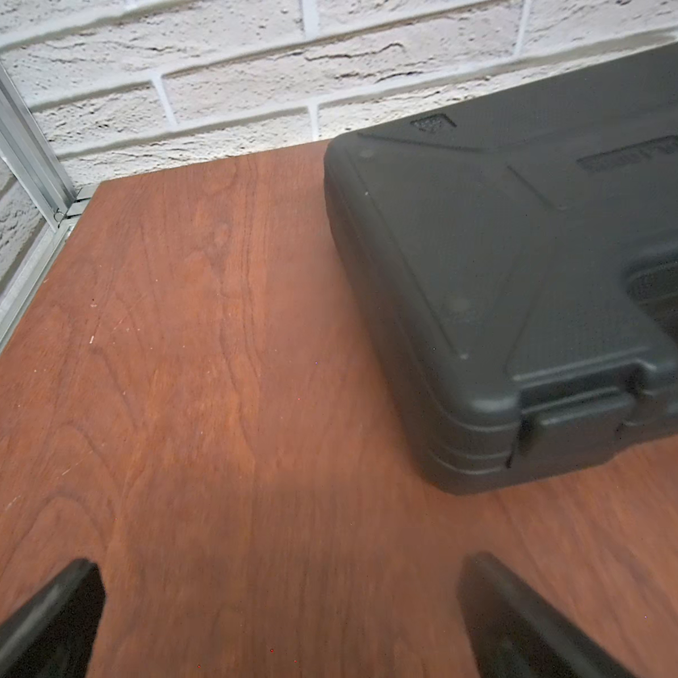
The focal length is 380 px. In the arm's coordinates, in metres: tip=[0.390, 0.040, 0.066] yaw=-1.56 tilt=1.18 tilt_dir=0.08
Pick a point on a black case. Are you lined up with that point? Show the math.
Black case: pixel (586, 218)
Going straight down, the gripper lands at: (313, 608)
Gap right in the picture ≈ 0.116 m
Gap up in the picture ≈ 0.106 m
Picture right, in the arm's axes = (cos(yaw), sin(yaw)) = (cos(-1.56), sin(-1.56)) = (0.011, -1.000)
Picture up, in the arm's axes = (-sin(yaw), cos(yaw)) = (1.000, 0.011)
Move = gap right × picture right + gap up × picture up = 0.116 × (0.011, -1.000) + 0.106 × (1.000, 0.011) = (0.107, -0.115) m
Target = tip + move = (0.390, 0.040) + (0.107, -0.115) = (0.497, -0.075) m
Distance to move = √(0.107² + (-0.115)²) = 0.157 m
Lined up (within 0.02 m)? 0.157 ≥ 0.02, so no
